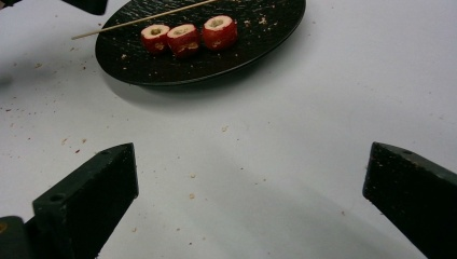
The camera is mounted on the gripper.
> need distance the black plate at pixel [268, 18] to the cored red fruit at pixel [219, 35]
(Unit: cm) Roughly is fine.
About 6 cm, straight-line.
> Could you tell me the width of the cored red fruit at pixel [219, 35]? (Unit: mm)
About 28 mm across.
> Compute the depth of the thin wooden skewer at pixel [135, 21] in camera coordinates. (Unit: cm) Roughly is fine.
26 cm.
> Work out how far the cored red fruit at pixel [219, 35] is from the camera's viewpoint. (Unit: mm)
The camera is 194 mm from the cored red fruit at pixel [219, 35].
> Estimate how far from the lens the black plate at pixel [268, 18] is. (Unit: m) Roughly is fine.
It's about 0.22 m away.
